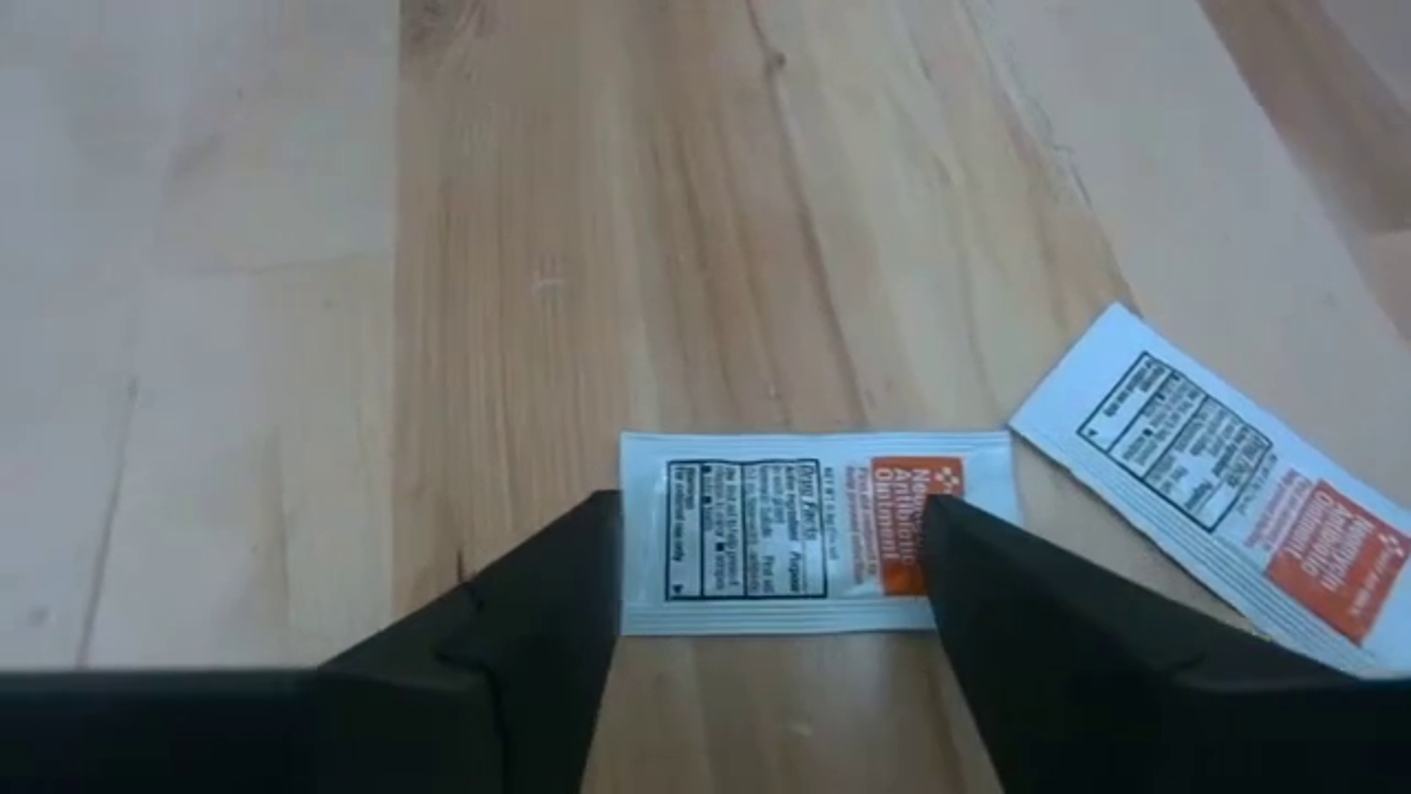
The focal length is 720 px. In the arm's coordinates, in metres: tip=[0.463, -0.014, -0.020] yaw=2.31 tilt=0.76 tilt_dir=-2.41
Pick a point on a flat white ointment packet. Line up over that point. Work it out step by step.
Flat white ointment packet: at (814, 530)
Where the gripper would land: (775, 520)
Error right in the picture ≈ 0.004 m
Error up in the picture ≈ -0.003 m
Picture right, in the arm's axes = (cos(yaw), sin(yaw)) = (cos(2.31), sin(2.31)) = (-0.674, 0.739)
Picture up, in the arm's axes = (-sin(yaw), cos(yaw)) = (-0.739, -0.674)
Move = error right * picture right + error up * picture up = 0.004 * (-0.674, 0.739) + (-0.003) * (-0.739, -0.674) = (0.000, 0.005) m
New position = tip + move = (0.463, -0.014) + (0.000, 0.005) = (0.463, -0.009) m
Length of the move = sqrt(0.000^2 + 0.005^2) = 0.005 m
Lined up to begin with (within 0.02 m)? 0.005 < 0.02, so yes
